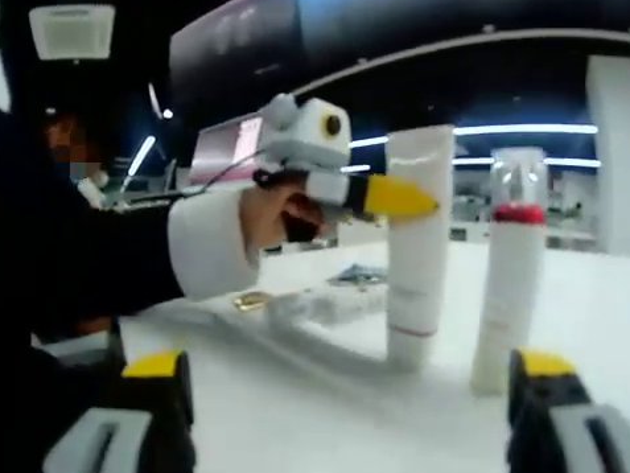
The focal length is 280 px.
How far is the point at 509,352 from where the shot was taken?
136 millimetres

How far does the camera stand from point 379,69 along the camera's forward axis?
3.223m

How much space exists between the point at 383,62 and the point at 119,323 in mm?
3403

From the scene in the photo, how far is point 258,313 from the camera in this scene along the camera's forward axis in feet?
1.080

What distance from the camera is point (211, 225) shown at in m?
0.269

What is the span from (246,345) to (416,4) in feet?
9.296

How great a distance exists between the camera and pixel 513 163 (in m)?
0.139

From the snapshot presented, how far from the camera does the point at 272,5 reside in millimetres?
610

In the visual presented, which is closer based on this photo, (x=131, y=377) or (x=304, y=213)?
(x=131, y=377)

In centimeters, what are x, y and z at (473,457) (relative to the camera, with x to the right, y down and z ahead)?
(7.8, 11.8, 9.2)

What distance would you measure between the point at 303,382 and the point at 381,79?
13.632 ft

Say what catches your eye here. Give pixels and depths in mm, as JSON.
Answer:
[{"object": "slim white bottle", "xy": [511, 291], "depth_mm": 137}, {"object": "white tube", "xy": [420, 246], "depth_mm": 181}, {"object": "white tabletop", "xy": [326, 451], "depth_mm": 117}]

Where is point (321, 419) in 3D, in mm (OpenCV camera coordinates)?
(1, 113, 145)

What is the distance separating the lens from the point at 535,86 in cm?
234.4

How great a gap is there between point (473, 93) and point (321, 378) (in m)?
4.215

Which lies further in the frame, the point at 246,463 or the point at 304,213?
the point at 304,213

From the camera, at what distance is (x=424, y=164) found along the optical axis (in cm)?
17.2

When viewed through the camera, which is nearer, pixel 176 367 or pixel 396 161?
pixel 176 367
